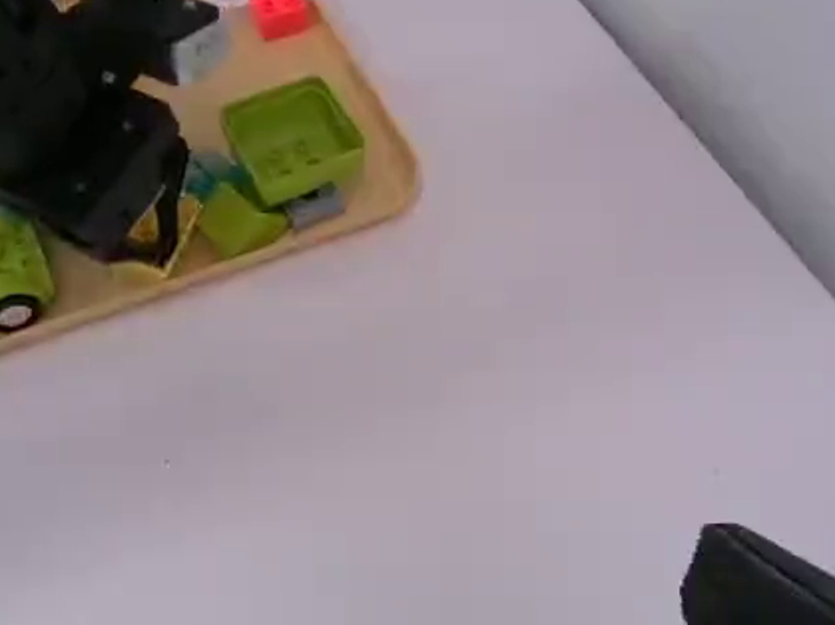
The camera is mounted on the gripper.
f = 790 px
Estimate the straight-line distance from the gripper tips to the wooden tray at (x=395, y=160). (in centimeters) A rough figure will do. Reply in plain English.
Answer: Approximately 39 cm.
